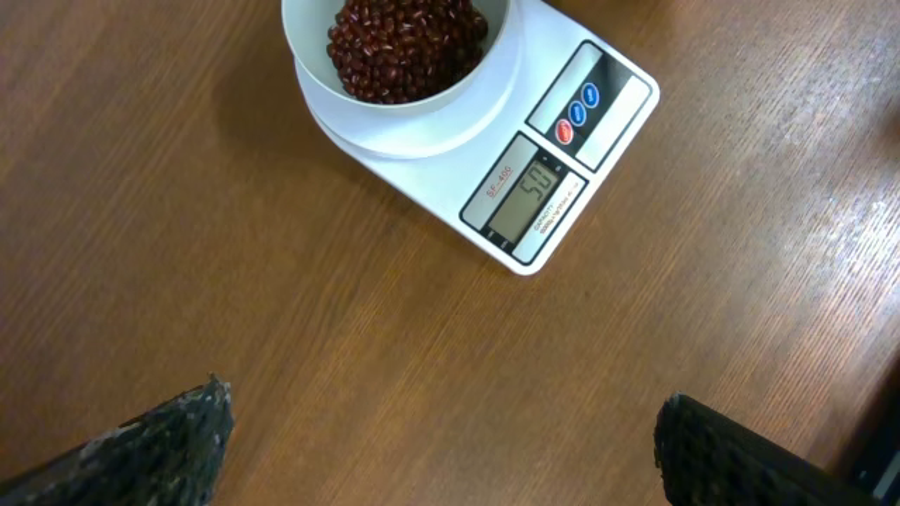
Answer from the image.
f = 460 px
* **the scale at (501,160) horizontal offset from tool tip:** 32 mm to the right.
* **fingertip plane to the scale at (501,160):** 215 mm.
